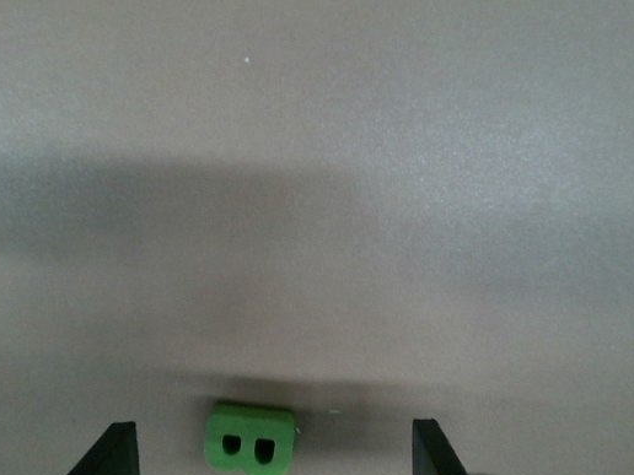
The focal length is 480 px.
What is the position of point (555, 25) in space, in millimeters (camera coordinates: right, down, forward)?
(79, -70, 160)

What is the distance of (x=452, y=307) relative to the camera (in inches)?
6.62

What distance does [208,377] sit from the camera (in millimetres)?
168

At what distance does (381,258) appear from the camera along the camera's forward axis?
16.6 cm

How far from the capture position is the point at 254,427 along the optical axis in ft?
0.533

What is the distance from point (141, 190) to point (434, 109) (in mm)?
102

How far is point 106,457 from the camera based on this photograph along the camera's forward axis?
12.2 centimetres

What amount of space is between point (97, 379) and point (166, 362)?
26 millimetres

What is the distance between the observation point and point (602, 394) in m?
0.174

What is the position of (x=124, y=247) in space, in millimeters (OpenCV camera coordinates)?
(-66, 3, 162)

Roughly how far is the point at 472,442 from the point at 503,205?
0.287ft

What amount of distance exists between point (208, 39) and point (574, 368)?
17.2 cm

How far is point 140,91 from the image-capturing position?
15.8 centimetres

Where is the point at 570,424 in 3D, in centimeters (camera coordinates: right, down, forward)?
(9.4, 6.9, 17.4)

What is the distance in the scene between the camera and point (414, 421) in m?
0.143

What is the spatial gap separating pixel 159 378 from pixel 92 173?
0.075 meters

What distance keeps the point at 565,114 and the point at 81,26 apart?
0.536 feet

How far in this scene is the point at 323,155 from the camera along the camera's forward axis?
0.530ft
